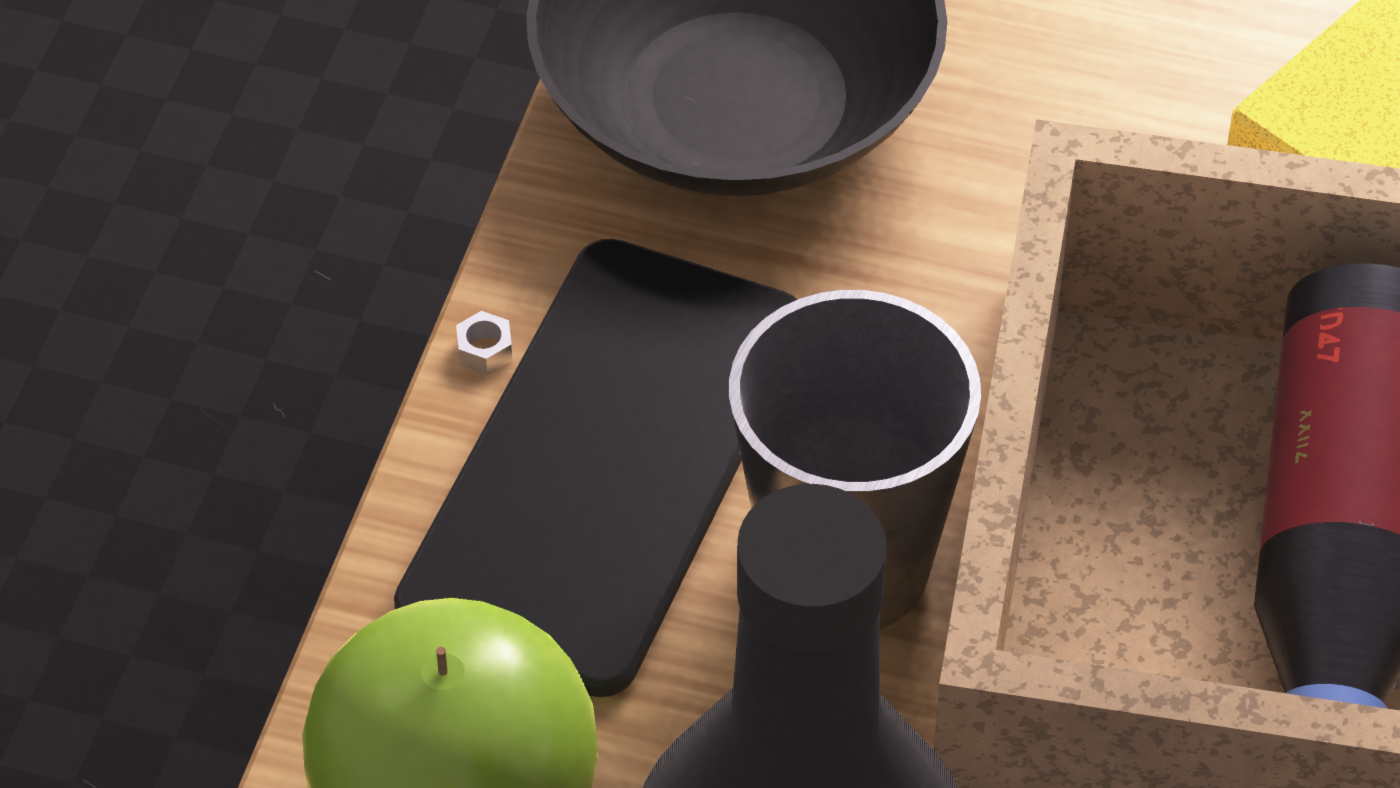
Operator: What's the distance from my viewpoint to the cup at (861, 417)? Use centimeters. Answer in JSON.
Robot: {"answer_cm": 113.4}
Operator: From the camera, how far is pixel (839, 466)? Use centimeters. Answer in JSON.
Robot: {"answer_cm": 114.9}
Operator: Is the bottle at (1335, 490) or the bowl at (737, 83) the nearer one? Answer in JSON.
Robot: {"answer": "bottle"}
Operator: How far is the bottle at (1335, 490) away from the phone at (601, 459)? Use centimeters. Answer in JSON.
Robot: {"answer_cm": 21.9}
